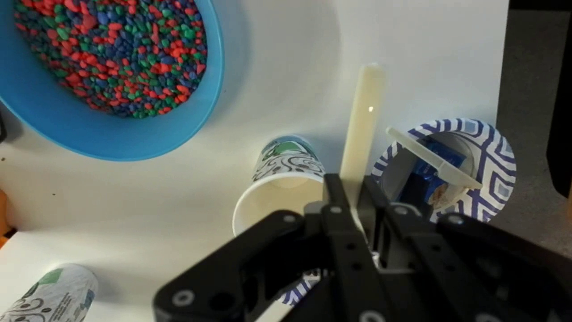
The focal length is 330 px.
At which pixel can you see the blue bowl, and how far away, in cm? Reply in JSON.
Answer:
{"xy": [214, 85], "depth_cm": 25.8}

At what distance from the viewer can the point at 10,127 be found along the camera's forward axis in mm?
323

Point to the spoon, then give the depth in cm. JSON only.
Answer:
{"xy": [364, 120], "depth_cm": 16.5}

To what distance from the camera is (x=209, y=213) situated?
374mm

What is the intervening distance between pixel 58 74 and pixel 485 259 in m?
0.338

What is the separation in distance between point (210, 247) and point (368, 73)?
311 mm

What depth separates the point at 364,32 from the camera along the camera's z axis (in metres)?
0.295

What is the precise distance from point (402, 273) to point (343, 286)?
0.026m

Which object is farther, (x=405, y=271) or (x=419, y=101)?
(x=419, y=101)

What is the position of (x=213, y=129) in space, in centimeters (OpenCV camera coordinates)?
(-7.5, -3.3, 33.1)

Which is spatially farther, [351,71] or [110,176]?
[110,176]

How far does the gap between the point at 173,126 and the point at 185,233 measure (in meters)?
0.156

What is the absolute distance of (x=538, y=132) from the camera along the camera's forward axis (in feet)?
3.855

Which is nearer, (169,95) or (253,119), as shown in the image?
(169,95)

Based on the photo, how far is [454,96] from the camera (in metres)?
0.323

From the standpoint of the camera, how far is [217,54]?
25.0cm

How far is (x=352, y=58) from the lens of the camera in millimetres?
305

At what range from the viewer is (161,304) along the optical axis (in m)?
0.079

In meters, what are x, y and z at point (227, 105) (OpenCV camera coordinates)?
(-0.059, -0.055, 0.321)
